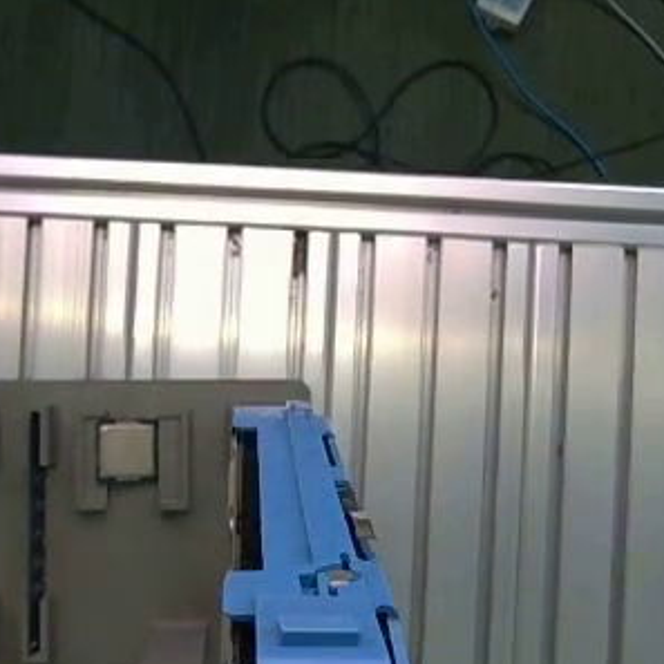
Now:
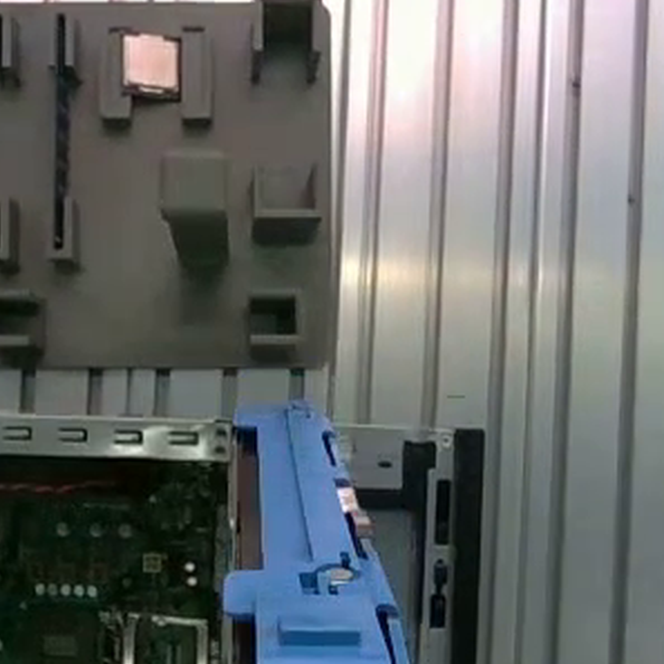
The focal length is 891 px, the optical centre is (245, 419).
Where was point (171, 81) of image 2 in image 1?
[147, 468]
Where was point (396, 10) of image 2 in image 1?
[378, 381]
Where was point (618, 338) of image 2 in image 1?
out of view
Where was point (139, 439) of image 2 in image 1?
out of view
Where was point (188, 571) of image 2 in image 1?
out of view
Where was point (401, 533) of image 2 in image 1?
out of view
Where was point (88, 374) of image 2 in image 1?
out of view
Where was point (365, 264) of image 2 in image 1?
hidden
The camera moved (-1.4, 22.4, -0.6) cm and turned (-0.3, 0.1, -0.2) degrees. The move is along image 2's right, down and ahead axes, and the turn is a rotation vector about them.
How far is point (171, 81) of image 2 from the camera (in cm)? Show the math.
In image 1: (147, 468)
Lens distortion: small
Without the rotation = (147, 468) rotated by (0.3, -0.1, 0.2) degrees = (145, 463)
Parallax in y = 463 - 81 = 382 px
Pixels from centre = 463 - 419 = 44 px
Depth = (focal length · move down - pixels from centre · move ahead) / parallax = (891 · 22.4 - 44 · (-0.6)) / 382 = (19958.4 - (-26.4)) / 382 = 19984.8 / 382 = 52.3 cm
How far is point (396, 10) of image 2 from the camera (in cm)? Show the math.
In image 1: (378, 381)
Lens distortion: small
Without the rotation = (378, 381) rotated by (0.3, -0.1, 0.2) degrees = (377, 377)
Parallax in y = 377 - 10 = 367 px
Pixels from centre = 377 - 419 = -42 px
Depth = (focal length · move down - pixels from centre · move ahead) / parallax = (891 · 22.4 - (-42) · (-0.6)) / 367 = (19958.4 - 25.2) / 367 = 19933.2 / 367 = 54.3 cm
